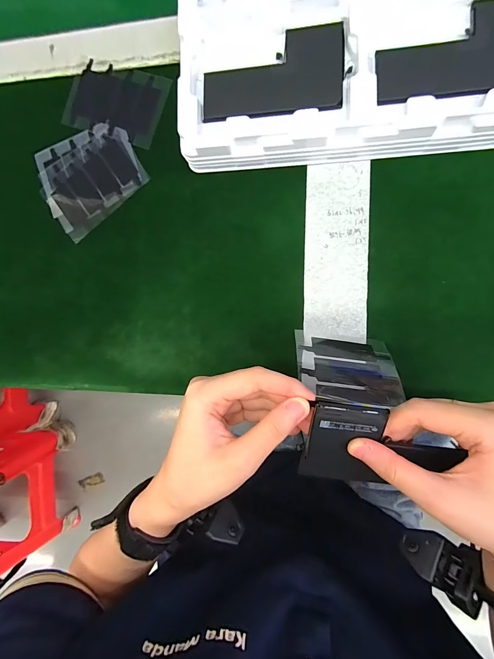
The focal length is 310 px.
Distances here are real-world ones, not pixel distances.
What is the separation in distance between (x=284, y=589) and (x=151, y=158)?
0.387m

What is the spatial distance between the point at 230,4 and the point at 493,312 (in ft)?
1.031

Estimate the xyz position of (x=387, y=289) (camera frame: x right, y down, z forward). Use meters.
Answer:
(0.112, -0.032, 0.250)

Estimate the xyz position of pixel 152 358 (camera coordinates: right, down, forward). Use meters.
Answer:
(-0.085, 0.026, 0.282)

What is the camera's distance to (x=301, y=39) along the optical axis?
239mm

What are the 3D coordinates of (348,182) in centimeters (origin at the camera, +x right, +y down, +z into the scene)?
(8.3, -12.0, 25.6)

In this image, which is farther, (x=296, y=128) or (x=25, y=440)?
(x=25, y=440)

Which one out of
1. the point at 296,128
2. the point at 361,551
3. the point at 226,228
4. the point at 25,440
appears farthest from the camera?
the point at 25,440

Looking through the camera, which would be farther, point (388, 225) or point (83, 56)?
point (83, 56)

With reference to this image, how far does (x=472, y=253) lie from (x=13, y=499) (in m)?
1.687

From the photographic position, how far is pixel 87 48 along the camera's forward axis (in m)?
0.289

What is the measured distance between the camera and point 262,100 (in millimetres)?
242

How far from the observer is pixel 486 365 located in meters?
0.239

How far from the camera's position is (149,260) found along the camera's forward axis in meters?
0.285

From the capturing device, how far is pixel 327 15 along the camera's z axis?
0.778ft

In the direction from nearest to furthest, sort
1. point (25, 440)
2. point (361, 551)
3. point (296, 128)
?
1. point (296, 128)
2. point (361, 551)
3. point (25, 440)

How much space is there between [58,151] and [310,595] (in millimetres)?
446

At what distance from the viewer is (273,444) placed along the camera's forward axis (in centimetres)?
17.9

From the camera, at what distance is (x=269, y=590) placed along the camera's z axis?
254mm

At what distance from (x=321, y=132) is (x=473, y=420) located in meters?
0.214

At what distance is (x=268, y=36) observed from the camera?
242 mm

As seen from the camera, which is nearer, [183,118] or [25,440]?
[183,118]

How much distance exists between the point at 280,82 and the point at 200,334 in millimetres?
208
